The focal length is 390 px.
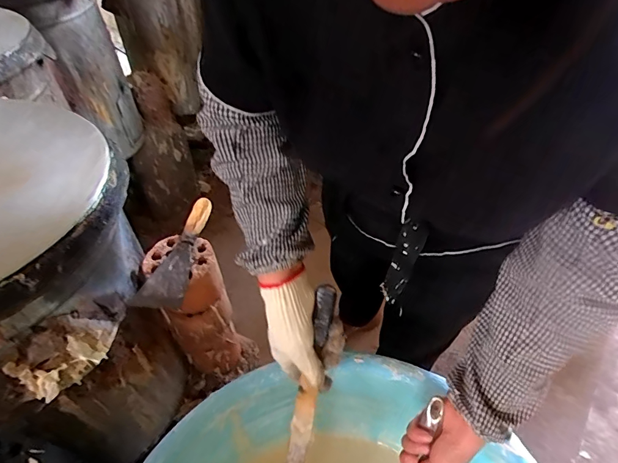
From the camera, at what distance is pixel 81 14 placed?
3.477 feet

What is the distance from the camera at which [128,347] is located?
578mm

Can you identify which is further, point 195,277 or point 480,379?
point 195,277

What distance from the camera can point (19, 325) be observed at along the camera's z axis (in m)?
0.419

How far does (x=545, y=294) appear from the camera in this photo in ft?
1.174

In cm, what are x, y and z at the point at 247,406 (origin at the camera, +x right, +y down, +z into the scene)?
(-8.3, 24.2, 54.8)

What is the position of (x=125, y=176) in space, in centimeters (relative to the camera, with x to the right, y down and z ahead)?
(-22.7, -6.9, 50.8)

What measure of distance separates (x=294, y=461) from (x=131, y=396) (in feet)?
0.909

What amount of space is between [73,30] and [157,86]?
40.6cm

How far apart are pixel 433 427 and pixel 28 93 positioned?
0.866 meters

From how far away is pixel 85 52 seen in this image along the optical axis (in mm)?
1089

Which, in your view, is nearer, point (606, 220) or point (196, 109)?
point (606, 220)

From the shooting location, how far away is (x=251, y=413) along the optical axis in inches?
22.00

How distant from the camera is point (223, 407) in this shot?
0.526 metres

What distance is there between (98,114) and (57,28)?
0.228 m

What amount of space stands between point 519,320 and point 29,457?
1.761 feet

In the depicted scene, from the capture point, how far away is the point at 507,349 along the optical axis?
0.391 meters

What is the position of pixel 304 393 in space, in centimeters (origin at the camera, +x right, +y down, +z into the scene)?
(-0.4, 20.3, 49.3)

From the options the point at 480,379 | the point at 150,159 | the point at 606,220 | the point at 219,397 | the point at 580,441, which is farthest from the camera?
the point at 150,159

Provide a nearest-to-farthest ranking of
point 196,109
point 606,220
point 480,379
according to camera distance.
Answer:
point 606,220
point 480,379
point 196,109

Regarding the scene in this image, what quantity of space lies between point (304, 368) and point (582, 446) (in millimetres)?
1094

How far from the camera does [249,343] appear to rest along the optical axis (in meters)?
0.868

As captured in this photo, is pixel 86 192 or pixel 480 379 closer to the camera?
pixel 480 379
